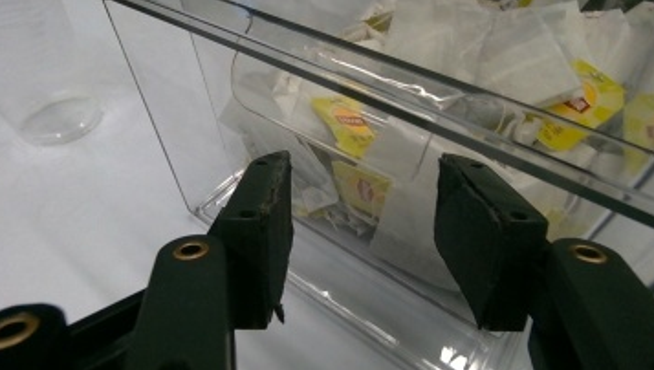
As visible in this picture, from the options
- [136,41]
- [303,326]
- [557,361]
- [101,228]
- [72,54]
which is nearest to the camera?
[557,361]

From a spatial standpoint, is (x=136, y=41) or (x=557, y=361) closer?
(x=557, y=361)

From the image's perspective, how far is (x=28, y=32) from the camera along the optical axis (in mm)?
190

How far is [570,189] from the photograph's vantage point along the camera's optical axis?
0.209 ft

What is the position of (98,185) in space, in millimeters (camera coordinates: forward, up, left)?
(214, 0, 122)

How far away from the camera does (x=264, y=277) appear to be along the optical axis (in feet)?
0.24

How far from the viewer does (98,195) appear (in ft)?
0.69

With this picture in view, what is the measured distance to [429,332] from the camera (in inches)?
6.28

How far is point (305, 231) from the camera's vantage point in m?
0.19

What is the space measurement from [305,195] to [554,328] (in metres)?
0.12

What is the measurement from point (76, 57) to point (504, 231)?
24.4cm

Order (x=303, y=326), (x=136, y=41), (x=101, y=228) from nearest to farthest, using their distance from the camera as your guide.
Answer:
(x=136, y=41) → (x=303, y=326) → (x=101, y=228)

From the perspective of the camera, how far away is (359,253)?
0.592ft

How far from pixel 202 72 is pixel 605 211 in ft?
0.40

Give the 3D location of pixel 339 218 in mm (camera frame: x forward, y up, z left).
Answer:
(169, -14, -6)

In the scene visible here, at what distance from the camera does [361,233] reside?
0.17 m

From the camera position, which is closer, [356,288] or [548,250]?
[548,250]

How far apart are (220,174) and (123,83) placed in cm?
14.3

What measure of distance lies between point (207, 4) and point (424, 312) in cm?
14.5

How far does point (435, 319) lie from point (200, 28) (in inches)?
5.38

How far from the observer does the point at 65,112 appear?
0.741ft

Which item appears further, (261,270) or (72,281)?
(72,281)

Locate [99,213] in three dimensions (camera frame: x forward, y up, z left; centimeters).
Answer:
(20.2, -1.4, 11.4)
